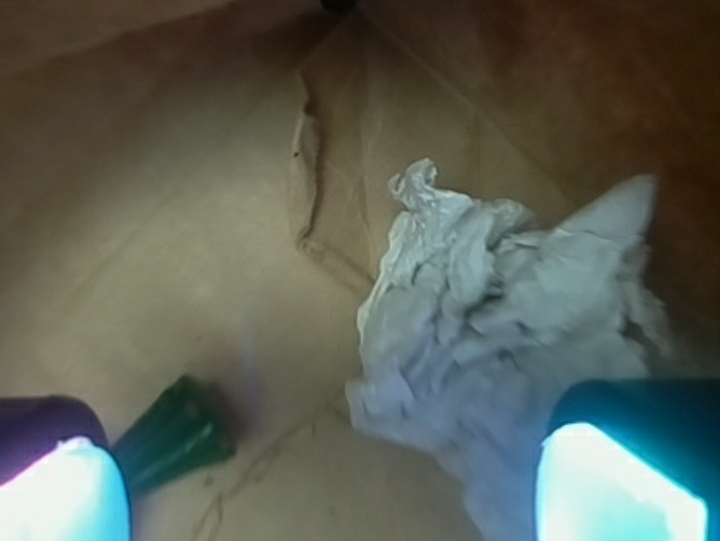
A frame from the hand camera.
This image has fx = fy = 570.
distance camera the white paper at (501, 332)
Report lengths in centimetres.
9.5 cm

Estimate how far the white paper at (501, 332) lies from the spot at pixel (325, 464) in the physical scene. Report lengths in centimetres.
6.3 cm

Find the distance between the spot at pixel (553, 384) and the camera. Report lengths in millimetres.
95 mm

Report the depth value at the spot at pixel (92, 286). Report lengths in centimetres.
13.0 cm

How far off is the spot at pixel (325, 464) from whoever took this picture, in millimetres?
136 mm

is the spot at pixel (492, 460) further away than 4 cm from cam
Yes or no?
Yes

